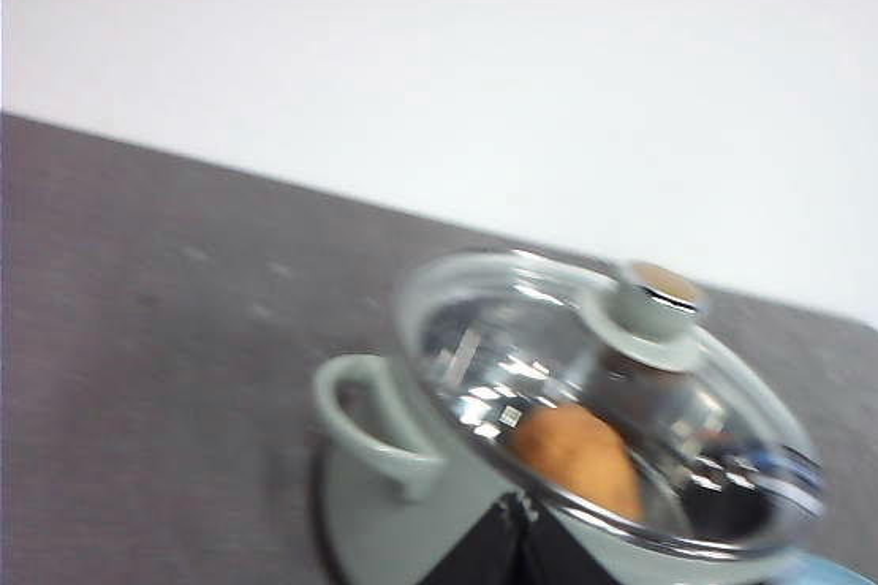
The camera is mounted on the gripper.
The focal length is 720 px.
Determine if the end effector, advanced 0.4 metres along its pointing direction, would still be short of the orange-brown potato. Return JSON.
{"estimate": false}

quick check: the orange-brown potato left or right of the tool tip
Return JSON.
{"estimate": "right"}

